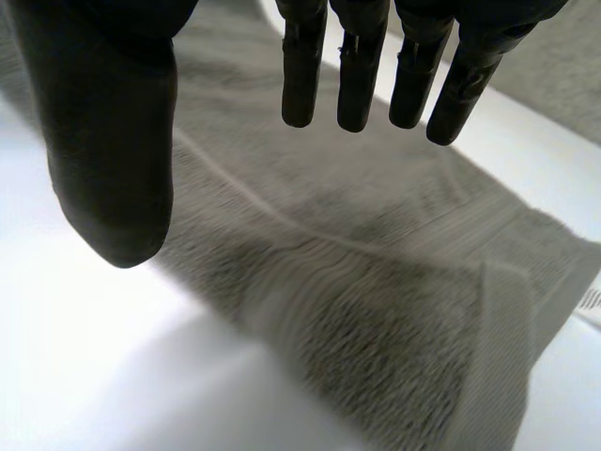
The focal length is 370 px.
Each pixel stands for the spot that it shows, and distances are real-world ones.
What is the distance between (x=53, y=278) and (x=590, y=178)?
1.993 feet

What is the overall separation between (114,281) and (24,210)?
0.09 m

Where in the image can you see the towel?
(376, 283)

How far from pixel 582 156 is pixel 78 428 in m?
0.66

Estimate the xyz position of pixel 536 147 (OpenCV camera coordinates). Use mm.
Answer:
(335, -106, 513)

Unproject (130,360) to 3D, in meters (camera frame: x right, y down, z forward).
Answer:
(-0.099, 0.082, 0.218)

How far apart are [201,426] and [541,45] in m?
0.71

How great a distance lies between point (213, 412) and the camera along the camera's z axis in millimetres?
205

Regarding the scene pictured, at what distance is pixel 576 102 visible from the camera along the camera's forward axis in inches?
22.92

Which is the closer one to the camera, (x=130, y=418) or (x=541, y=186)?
(x=130, y=418)

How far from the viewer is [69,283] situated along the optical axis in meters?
0.24

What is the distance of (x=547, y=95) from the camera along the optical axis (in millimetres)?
606

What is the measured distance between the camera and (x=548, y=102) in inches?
23.89

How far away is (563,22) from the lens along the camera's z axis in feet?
1.84

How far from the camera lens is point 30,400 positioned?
19.8cm

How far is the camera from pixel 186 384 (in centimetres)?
21.3

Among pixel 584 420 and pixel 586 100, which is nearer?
pixel 584 420

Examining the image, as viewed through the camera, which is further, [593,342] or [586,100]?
[586,100]
